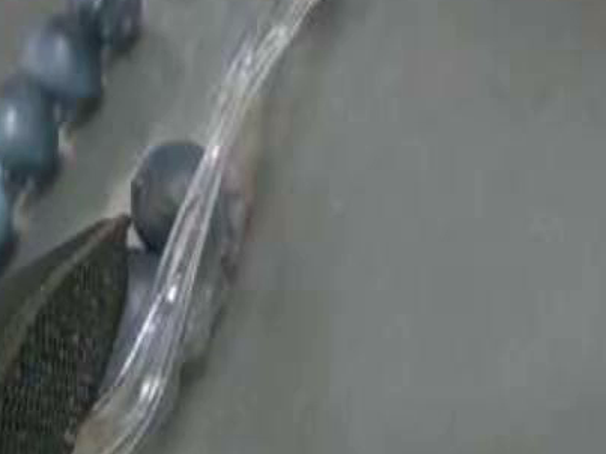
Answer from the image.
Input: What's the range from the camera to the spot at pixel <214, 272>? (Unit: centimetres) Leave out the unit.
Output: 16.0
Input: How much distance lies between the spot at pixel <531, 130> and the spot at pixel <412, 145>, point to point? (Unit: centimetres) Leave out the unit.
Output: 2.6
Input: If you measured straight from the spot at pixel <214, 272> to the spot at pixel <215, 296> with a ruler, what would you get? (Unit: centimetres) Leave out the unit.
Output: 0.5
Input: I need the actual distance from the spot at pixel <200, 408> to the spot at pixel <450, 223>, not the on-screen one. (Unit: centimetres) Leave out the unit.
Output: 5.7
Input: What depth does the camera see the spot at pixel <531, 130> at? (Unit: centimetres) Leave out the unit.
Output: 15.4
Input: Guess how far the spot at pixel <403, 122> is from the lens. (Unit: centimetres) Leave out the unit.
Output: 16.5
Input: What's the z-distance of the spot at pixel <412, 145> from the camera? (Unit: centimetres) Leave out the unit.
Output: 16.2
